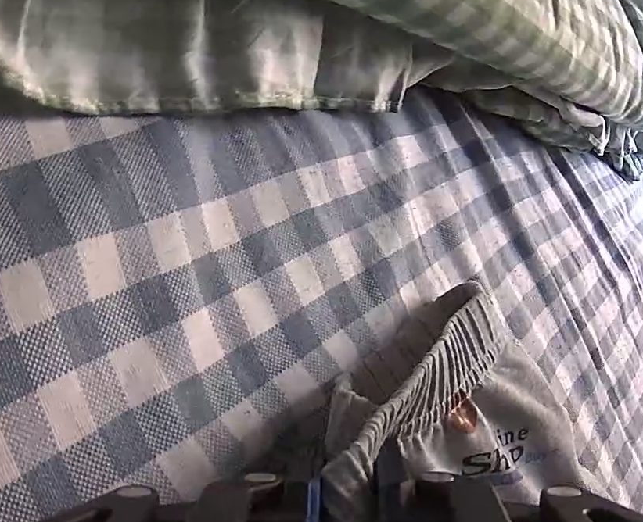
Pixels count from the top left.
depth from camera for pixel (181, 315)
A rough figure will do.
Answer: 0.16 meters
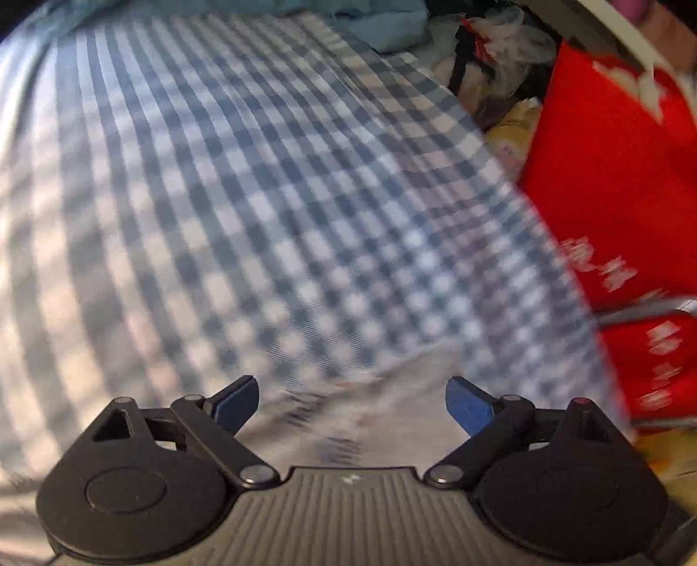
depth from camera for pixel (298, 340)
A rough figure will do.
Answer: 0.22 meters
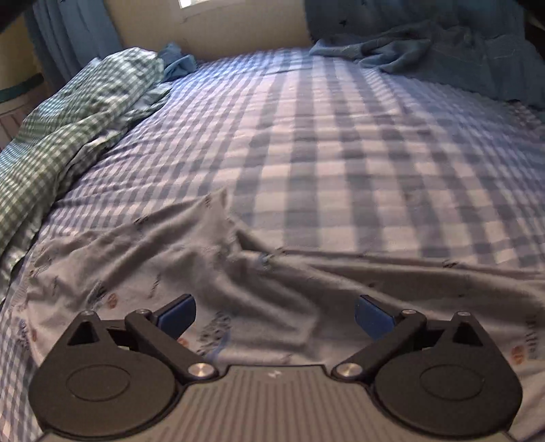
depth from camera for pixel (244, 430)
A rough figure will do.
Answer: 0.04 meters
